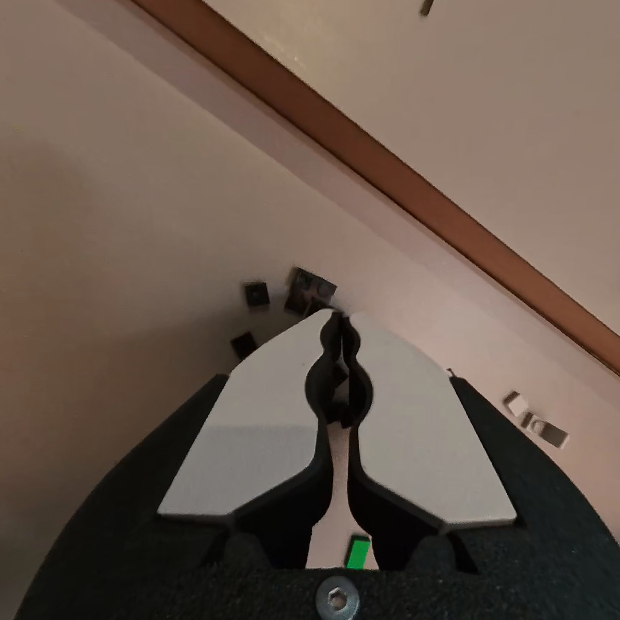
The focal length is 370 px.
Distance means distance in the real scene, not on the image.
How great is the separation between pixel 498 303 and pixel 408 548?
119 millimetres

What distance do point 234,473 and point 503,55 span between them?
0.455 feet

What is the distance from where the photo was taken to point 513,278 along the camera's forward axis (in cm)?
14.0

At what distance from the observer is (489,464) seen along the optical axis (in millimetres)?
67

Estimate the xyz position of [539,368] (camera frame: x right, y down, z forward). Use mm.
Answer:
(104, 27, 157)

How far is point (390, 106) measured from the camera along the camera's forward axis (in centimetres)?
11.4

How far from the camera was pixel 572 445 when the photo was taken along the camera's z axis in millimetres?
161

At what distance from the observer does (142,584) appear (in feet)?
0.174

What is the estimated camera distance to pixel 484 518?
58mm

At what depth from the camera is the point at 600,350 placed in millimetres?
149

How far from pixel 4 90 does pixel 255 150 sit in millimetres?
78

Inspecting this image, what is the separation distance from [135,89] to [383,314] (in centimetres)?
11.6

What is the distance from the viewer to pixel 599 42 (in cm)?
11.7

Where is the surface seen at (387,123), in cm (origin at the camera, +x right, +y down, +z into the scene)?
(2.4, -5.5, 11.5)

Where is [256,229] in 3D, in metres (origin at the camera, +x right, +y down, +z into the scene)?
(-0.019, -0.029, 0.144)

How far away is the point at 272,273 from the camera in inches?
5.72
